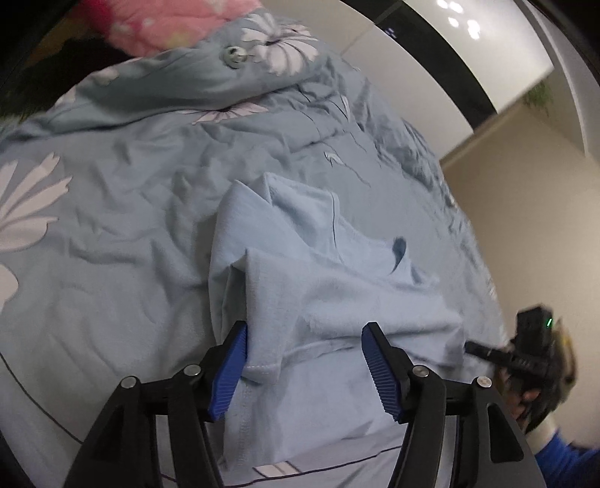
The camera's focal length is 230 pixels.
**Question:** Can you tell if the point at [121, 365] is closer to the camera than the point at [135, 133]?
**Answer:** yes

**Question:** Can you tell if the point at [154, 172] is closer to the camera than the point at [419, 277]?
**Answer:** yes

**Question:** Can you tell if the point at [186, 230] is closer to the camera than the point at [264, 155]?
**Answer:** yes

